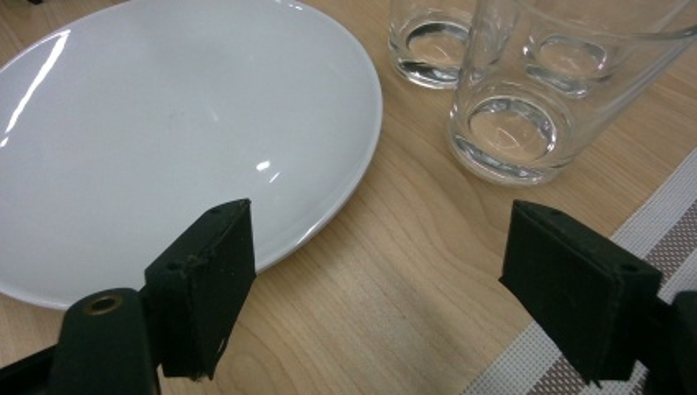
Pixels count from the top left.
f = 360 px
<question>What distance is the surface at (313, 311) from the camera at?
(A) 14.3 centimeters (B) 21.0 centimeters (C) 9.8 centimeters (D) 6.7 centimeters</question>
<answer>A</answer>
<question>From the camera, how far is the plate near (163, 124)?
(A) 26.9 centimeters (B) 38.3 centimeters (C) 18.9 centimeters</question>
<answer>C</answer>
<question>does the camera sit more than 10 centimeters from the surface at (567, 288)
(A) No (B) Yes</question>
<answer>A</answer>
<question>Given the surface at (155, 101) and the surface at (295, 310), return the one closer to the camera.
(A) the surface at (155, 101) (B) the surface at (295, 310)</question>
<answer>B</answer>
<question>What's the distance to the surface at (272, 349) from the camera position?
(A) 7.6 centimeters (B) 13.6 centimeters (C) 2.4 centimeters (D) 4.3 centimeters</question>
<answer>B</answer>
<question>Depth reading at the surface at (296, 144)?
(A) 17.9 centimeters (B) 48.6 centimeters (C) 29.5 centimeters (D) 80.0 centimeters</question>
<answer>A</answer>
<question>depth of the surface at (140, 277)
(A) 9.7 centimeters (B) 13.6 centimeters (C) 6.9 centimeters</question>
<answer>B</answer>
